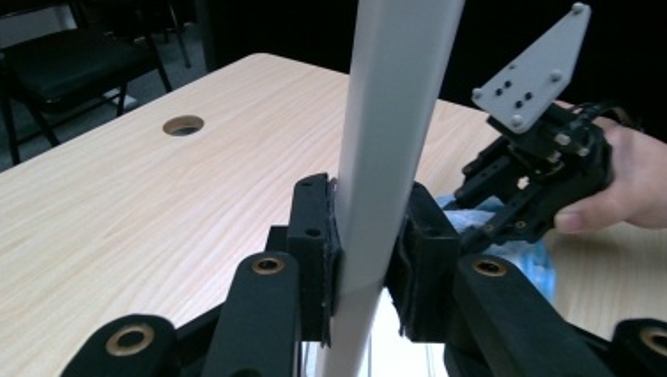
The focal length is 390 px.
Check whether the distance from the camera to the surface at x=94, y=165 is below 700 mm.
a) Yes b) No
a
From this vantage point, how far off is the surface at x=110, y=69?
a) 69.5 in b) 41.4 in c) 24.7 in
b
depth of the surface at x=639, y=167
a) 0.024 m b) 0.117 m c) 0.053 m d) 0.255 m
d
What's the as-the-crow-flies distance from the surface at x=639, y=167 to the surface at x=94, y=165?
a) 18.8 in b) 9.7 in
a
